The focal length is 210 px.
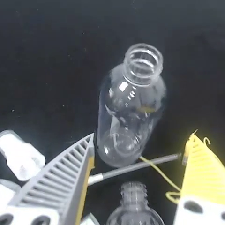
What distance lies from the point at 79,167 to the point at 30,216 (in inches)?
1.35

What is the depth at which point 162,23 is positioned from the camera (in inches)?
14.57

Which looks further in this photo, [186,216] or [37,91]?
[37,91]

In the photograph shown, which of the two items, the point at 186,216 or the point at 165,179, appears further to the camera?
the point at 165,179

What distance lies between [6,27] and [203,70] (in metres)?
0.304

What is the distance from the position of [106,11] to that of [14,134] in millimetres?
275

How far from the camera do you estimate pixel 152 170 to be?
0.667ft

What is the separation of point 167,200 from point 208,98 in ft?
0.481

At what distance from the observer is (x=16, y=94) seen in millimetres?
257

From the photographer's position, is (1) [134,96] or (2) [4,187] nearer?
(1) [134,96]

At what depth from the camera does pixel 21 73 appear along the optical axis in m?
0.279

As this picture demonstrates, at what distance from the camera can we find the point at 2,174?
0.198 metres

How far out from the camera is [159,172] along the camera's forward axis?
20.2 cm

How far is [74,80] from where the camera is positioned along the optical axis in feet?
0.908

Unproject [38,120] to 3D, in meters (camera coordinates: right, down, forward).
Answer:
(-0.081, 0.008, 0.237)

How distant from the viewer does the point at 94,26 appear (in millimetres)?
353

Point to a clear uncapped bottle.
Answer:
(131, 110)

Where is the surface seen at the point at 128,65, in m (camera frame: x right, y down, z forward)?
(0.009, -0.027, 0.120)
